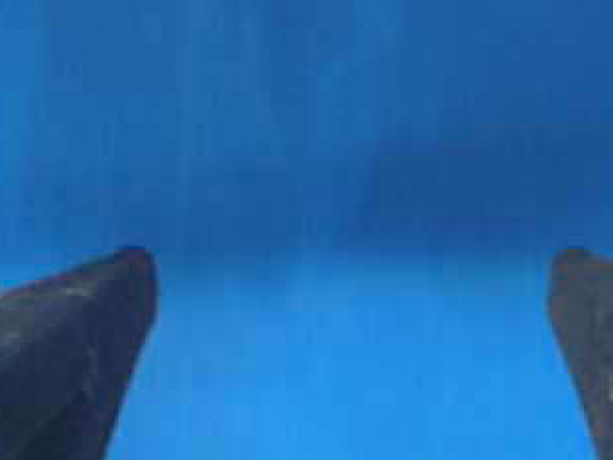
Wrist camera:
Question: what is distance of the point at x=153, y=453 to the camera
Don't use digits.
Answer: two hundred eight millimetres

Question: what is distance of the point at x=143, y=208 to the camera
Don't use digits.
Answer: two hundred two millimetres

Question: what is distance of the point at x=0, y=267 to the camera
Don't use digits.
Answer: two hundred three millimetres

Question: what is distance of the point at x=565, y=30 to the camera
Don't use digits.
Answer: one hundred ninety-seven millimetres

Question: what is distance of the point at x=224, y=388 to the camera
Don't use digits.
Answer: two hundred seven millimetres

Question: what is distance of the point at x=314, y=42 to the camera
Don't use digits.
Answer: one hundred ninety-eight millimetres

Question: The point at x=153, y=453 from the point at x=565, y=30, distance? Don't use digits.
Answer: ninety-five millimetres

